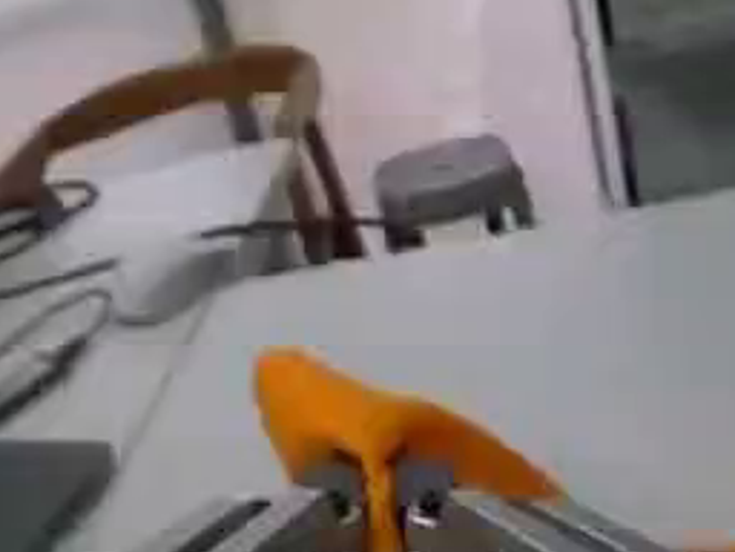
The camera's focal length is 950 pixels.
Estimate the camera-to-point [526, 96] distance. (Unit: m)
Approximately 1.90 metres
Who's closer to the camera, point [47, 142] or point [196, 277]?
Point [196, 277]
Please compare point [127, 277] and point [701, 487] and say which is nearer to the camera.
Point [701, 487]
